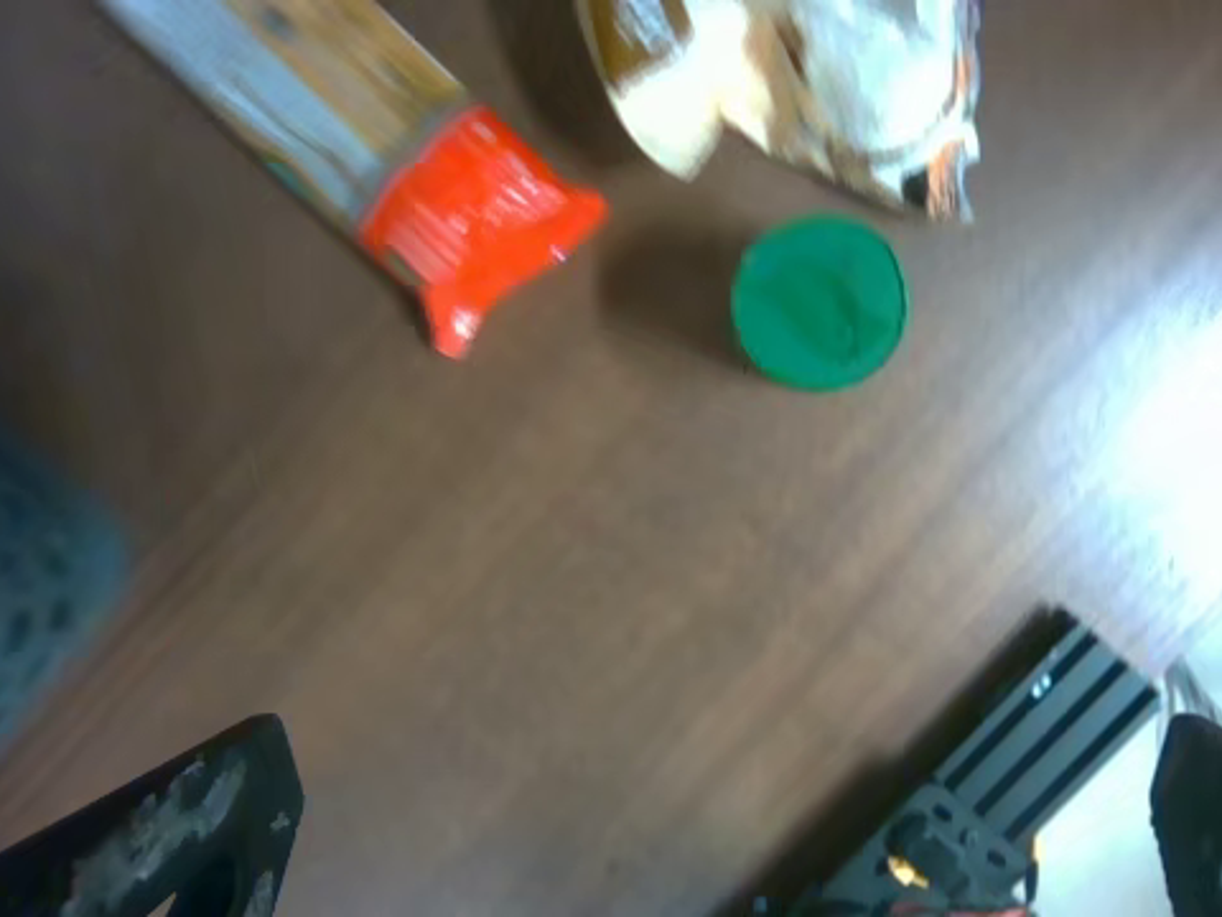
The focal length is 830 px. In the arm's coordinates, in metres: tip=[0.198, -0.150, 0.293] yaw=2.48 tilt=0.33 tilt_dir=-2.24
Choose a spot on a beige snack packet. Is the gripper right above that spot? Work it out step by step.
Beige snack packet: pixel (838, 77)
Spot straight below the gripper: (735, 466)
Offset right in the image ≈ 0.042 m
Offset up in the image ≈ 0.166 m
Image right, in the arm's axes = (cos(yaw), sin(yaw)) = (cos(2.48), sin(2.48)) = (-0.789, 0.614)
Image up, in the arm's axes = (-sin(yaw), cos(yaw)) = (-0.614, -0.789)
Move = offset right × image right + offset up × image up = 0.042 × (-0.789, 0.614) + 0.166 × (-0.614, -0.789) = (-0.135, -0.105) m
Target = tip + move = (0.198, -0.150) + (-0.135, -0.105) = (0.063, -0.255) m
Length of the move = √((-0.135)² + (-0.105)²) = 0.171 m
Lined up (within 0.02 m)? 0.171 ≥ 0.02, so no
